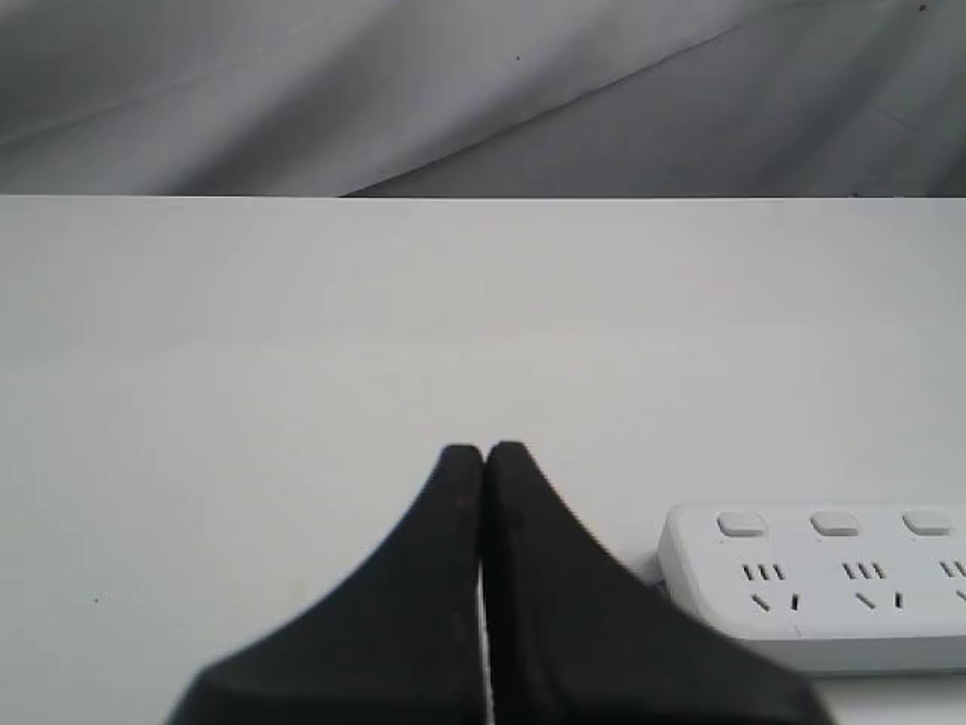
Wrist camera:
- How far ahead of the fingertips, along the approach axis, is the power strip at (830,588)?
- About 14.1 centimetres.
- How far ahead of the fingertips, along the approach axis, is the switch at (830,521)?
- About 17.6 centimetres.
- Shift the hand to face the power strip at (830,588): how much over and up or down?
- 13.7 centimetres right; 12.8 centimetres down.
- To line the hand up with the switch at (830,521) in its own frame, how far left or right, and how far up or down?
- 15.1 centimetres right; 12.2 centimetres down.
